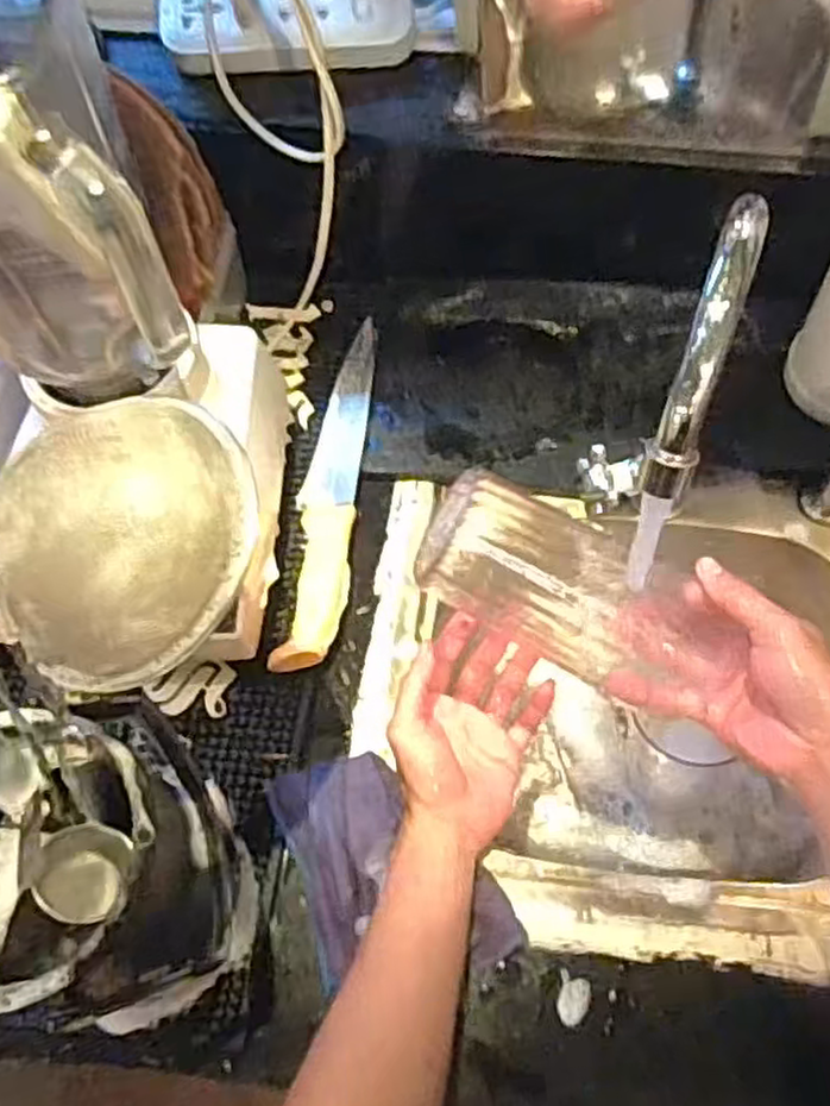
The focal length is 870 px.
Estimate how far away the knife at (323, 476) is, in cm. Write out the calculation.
Edge pixels: (363, 321), (304, 670)
True span across the line of sight ≈ 26.2 cm
Apparent span = sqrt((363 - 304)^2 + (670 - 321)^2) = 354 px
Depth = focal length * true span / apparent span = 870 * 26.2 / 354 = 64.4 cm
